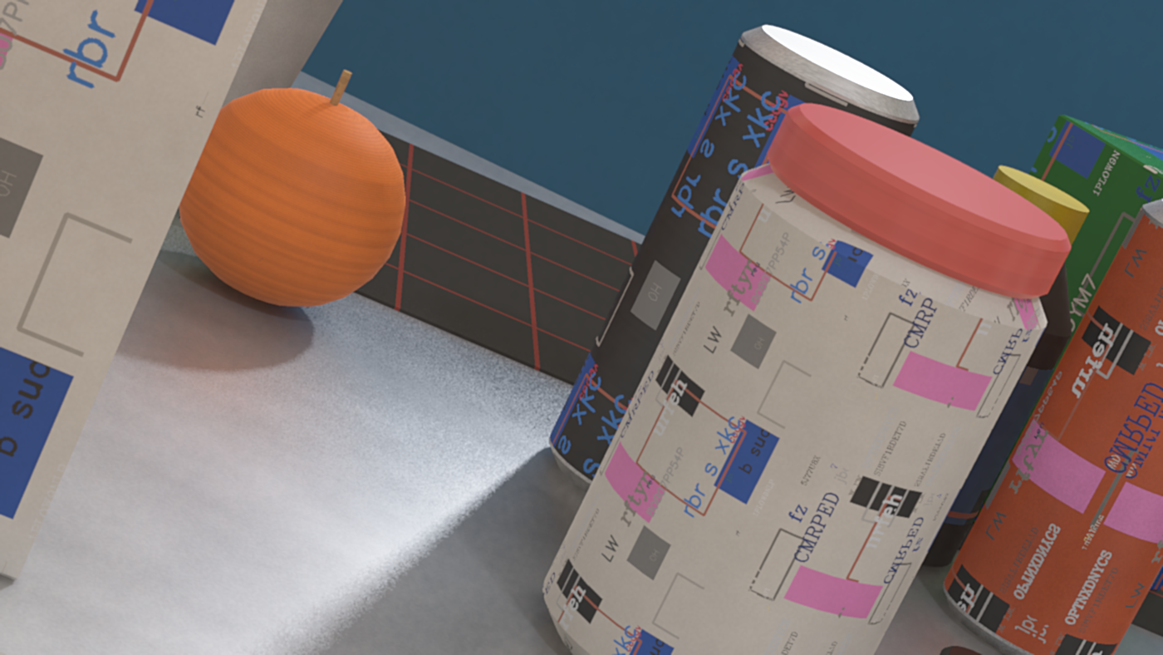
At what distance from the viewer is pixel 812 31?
4.660 feet

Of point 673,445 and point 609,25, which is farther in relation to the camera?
point 609,25

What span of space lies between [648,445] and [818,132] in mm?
81

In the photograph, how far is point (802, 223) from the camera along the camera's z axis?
0.599 metres

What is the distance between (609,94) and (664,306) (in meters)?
0.714

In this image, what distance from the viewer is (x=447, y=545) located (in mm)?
667

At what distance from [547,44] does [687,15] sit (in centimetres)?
7.5

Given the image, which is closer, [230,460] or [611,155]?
[230,460]

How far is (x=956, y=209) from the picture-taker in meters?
0.590

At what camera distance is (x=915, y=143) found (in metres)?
0.651

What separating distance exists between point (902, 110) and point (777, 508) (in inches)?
6.35

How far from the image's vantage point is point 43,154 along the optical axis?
0.516 m

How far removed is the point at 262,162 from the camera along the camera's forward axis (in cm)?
75.1

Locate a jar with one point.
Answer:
(809,402)

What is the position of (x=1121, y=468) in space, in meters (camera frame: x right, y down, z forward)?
(0.151, 0.039, 0.764)

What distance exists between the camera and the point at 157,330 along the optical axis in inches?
28.32

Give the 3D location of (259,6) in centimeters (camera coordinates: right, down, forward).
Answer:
(-6.0, -6.0, 51.0)

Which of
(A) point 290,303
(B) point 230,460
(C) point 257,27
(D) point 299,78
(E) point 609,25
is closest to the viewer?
(B) point 230,460
